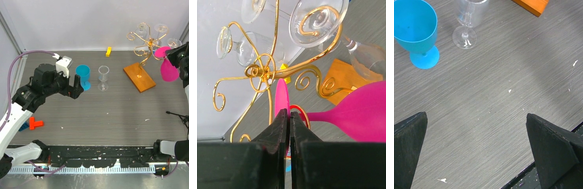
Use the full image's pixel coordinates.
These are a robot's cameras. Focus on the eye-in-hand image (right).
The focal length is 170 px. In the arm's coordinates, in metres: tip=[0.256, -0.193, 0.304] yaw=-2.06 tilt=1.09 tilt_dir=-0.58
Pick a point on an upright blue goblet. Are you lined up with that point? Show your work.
Upright blue goblet: pixel (411, 23)
Where the gripper would land if lowered vertically: (458, 125)
Gap right in the image ≈ -0.105 m
Gap up in the image ≈ 0.199 m
Image right, in the arm's axes = (cos(yaw), sin(yaw)) = (cos(-2.06), sin(-2.06)) = (-0.470, -0.883)
Image up, in the arm's axes = (-sin(yaw), cos(yaw)) = (0.883, -0.470)
Move = gap right × image right + gap up × image up = -0.105 × (-0.470, -0.883) + 0.199 × (0.883, -0.470) = (0.225, -0.001) m
New position = tip + move = (0.256, -0.193) + (0.225, -0.001) = (0.481, -0.194) m
Length of the move = √(0.225² + (-0.001)²) = 0.225 m
Lined up (within 0.02 m)? 0.225 ≥ 0.02, so no
